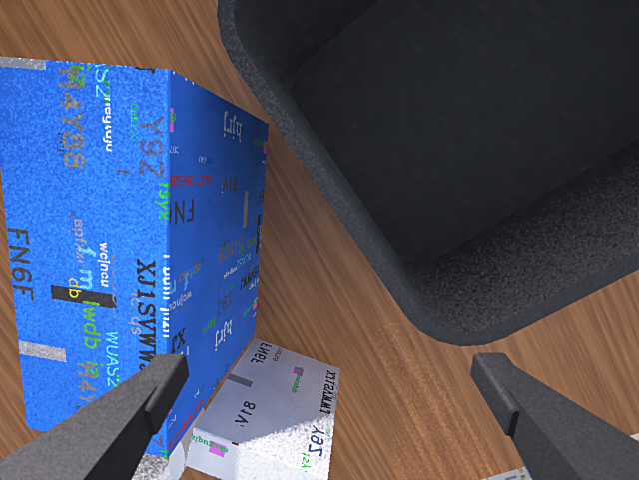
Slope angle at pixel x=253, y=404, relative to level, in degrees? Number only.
90

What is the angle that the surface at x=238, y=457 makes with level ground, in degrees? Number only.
0

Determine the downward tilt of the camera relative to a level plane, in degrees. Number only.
76

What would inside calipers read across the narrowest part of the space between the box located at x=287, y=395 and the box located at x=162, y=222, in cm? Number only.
0.6

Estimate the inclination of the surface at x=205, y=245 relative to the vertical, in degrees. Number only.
0

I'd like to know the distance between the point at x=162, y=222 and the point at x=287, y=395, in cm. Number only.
19.2

